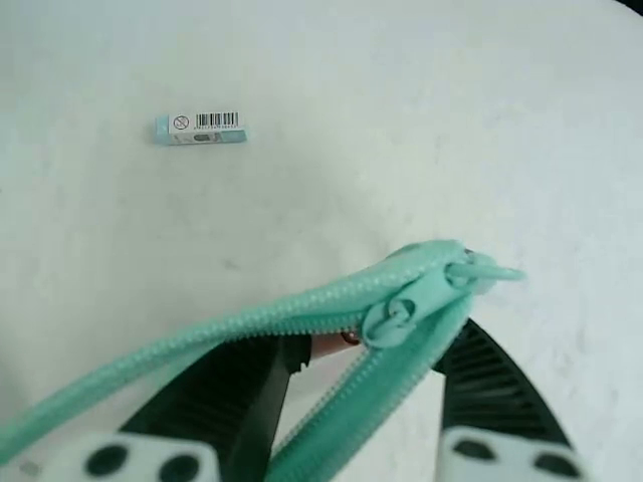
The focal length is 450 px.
Which object, the eraser at 199,130 or the zip slider at 387,316, has more distance to the camera?
=> The eraser.
Is the point at 629,393 nearer to the camera than the point at 529,462, or the other way round?
=> The point at 529,462.
Tell me the distance from the camera to the point at 291,151.
=> Roughly 293 mm.
From where this photo was taken, how far away is the point at 130,45?
=> Roughly 294 mm.
